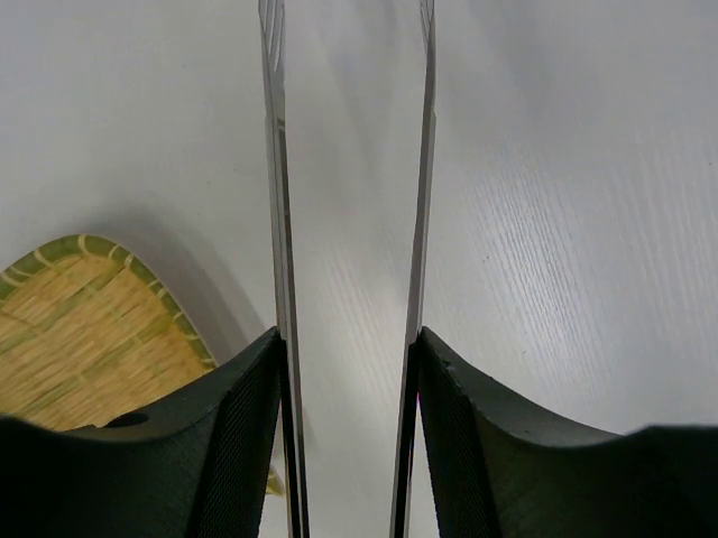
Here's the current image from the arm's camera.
**Question:** Camera distance of the spot at pixel <230, 429>? Report lengths in centimetres. Return JSON.
**Answer:** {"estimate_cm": 8.1}

**Question:** Find out if the spot at pixel <27, 325> is farther than 40 cm from the camera
Return JSON.
**Answer:** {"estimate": false}

**Question:** Determine whether the spot at pixel <122, 381> is located at a distance greater than 10 cm from the camera. Return JSON.
**Answer:** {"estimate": true}

